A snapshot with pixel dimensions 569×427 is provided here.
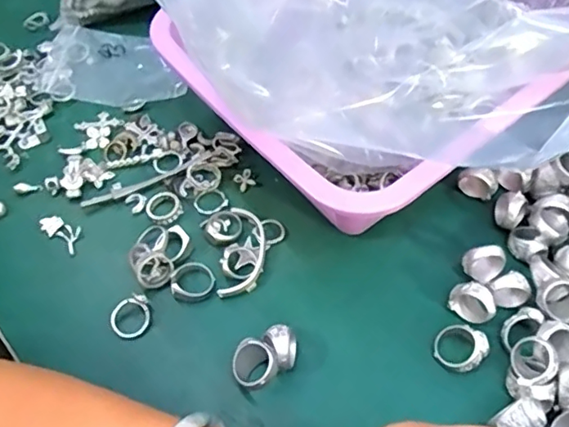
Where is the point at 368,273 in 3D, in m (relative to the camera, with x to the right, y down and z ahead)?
(0.053, 0.038, 0.356)

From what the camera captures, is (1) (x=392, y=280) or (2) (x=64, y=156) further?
(2) (x=64, y=156)

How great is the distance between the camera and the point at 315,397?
0.319 m

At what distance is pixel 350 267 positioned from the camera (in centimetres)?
35.9

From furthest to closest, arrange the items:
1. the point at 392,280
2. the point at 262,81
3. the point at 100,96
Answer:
the point at 100,96
the point at 392,280
the point at 262,81

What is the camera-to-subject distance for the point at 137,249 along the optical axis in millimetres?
351

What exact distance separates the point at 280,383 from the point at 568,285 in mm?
178

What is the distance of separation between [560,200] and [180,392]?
26.5cm

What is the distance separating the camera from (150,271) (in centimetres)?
35.2

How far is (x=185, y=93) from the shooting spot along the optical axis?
17.11 inches

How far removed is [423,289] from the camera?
1.140 feet

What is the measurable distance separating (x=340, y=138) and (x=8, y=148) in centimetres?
25.3

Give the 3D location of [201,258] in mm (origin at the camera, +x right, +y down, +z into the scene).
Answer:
(-54, 29, 366)

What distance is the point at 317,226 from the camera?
1.238 feet

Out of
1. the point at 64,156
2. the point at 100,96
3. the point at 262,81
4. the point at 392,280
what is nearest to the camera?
the point at 262,81

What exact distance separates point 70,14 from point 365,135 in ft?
0.998

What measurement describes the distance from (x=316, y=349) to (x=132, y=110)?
0.238 m

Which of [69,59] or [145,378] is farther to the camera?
[69,59]

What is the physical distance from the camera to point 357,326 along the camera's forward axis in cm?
33.7

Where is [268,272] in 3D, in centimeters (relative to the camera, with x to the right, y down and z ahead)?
(-1.0, 3.8, 35.7)

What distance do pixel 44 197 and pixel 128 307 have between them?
11.1 cm

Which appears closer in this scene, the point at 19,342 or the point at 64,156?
the point at 19,342

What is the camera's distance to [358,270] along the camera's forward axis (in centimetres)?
35.8
